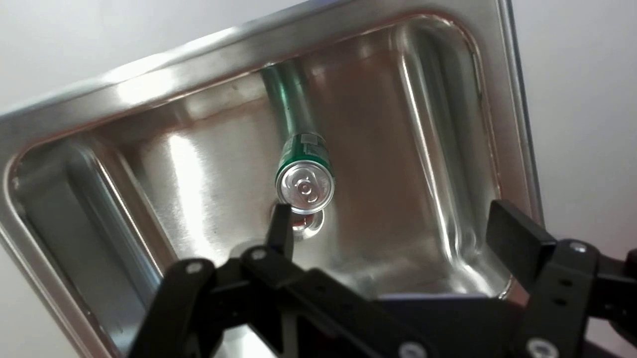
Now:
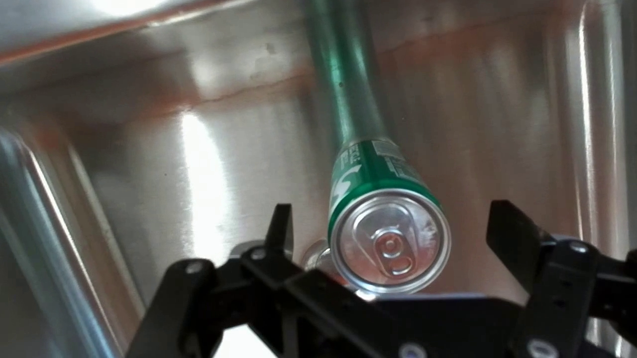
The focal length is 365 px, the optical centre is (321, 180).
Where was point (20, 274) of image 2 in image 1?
[101, 234]
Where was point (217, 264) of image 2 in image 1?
[217, 219]
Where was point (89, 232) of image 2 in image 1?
[136, 207]
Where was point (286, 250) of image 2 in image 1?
on the gripper
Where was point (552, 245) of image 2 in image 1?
on the gripper
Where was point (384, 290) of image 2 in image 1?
[303, 211]
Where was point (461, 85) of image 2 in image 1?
[348, 96]
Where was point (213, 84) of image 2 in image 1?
[201, 109]
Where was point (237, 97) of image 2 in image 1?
[218, 115]
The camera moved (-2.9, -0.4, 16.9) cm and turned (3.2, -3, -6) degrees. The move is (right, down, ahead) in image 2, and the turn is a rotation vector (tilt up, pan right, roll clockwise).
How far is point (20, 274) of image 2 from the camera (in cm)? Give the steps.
Match in image 1: (101, 234)
Lens distortion: small
With the camera's turn undone = (101, 234) rotated by (-3.2, 3, 6) degrees = (119, 231)
Disparity in x = 119 - 20 = 99 px
Pixels from centre = 119 - 321 = -202 px
Depth = (focal length · move right - pixels from centre · move ahead) / disparity = (365 · (-2.9) - (-202) · 16.9) / 99 = (-1058.5 - (-3413.8)) / 99 = 2355.3 / 99 = 23.8 cm
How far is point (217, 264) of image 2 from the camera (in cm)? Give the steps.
Match in image 1: (217, 219)
Lens distortion: small
With the camera's turn undone = (217, 219) rotated by (-3.2, 3, 6) degrees = (232, 229)
Disparity in y = 229 - 264 = -35 px
Pixels from centre = 229 - 180 = 49 px
Depth = (focal length · move down - pixels from centre · move ahead) / disparity = (365 · (-0.4) - 49 · 16.9) / (-35) = (-146 - 828.1) / (-35) = -974.1 / (-35) = 27.8 cm
